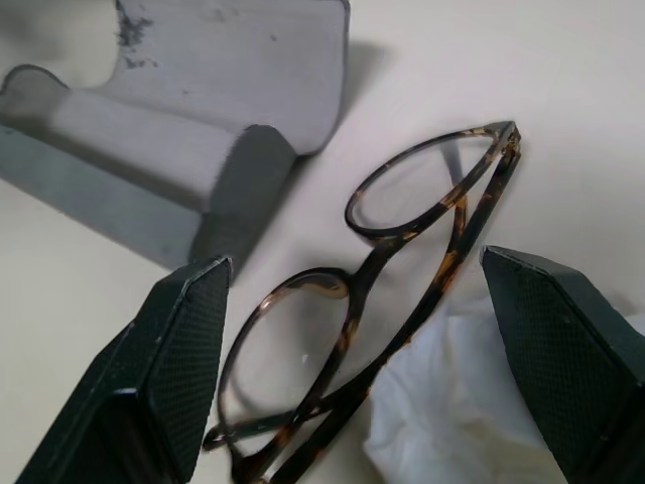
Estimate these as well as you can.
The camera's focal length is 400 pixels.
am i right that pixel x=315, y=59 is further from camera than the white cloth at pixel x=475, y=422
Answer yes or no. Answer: yes
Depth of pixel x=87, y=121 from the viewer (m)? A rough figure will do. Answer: 0.19
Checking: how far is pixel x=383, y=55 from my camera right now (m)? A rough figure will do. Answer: 0.18
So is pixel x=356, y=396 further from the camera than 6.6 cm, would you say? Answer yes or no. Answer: yes
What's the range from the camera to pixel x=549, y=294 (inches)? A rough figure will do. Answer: 3
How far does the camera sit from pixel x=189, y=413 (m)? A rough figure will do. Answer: 0.07
